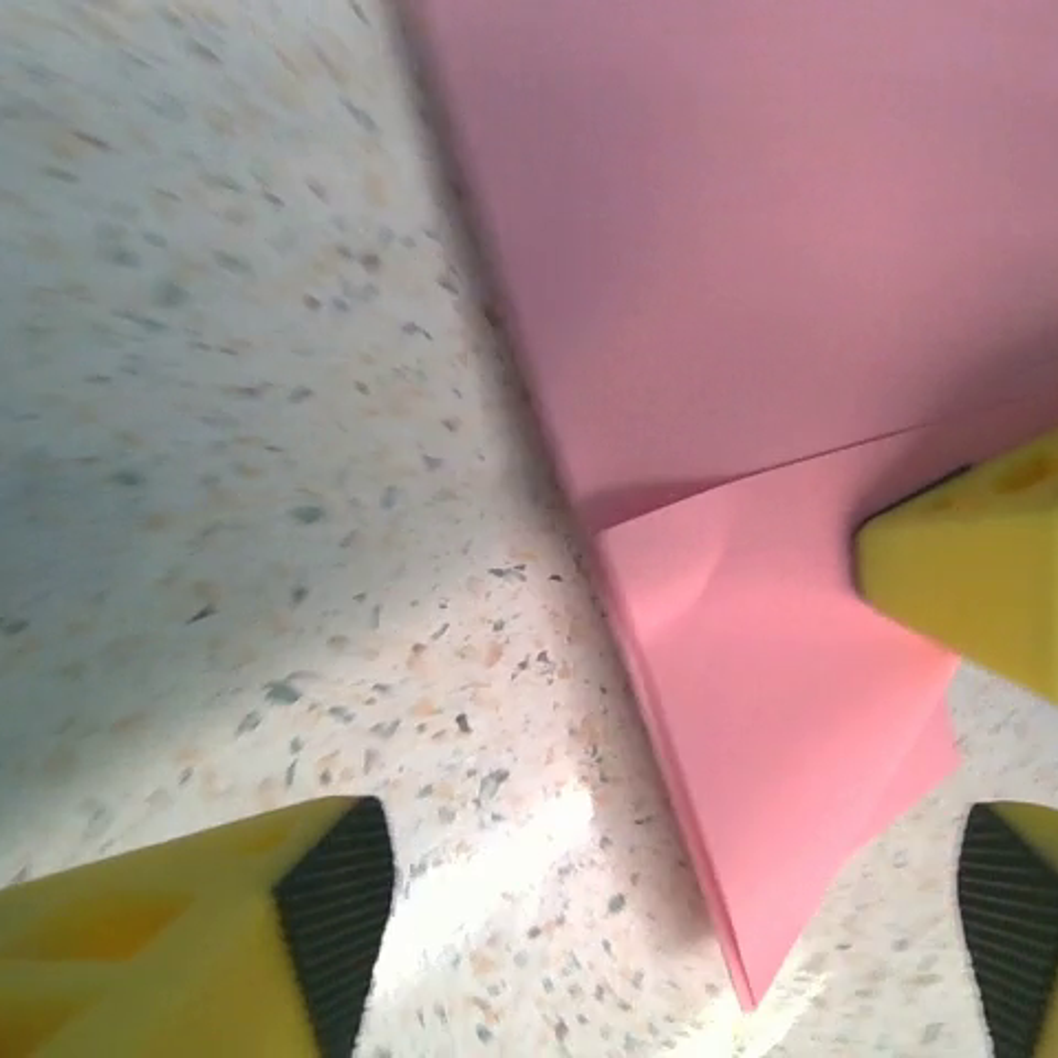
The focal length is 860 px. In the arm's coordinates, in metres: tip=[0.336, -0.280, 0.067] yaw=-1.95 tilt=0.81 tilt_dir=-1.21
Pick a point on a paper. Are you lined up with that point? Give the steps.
Paper: pixel (796, 265)
Going straight down, the gripper lands at: (452, 746)
Gap right in the image ≈ 0.041 m
Gap up in the image ≈ 0.079 m
Image right, in the arm's axes = (cos(yaw), sin(yaw)) = (cos(-1.95), sin(-1.95)) = (-0.370, -0.929)
Image up, in the arm's axes = (-sin(yaw), cos(yaw)) = (0.929, -0.370)
Move = gap right × image right + gap up × image up = 0.041 × (-0.370, -0.929) + 0.079 × (0.929, -0.370) = (0.058, -0.067) m
New position = tip + move = (0.336, -0.280) + (0.058, -0.067) = (0.394, -0.347) m
Length of the move = √(0.058² + (-0.067)²) = 0.089 m
Lined up (within 0.02 m)? 0.089 ≥ 0.02, so no
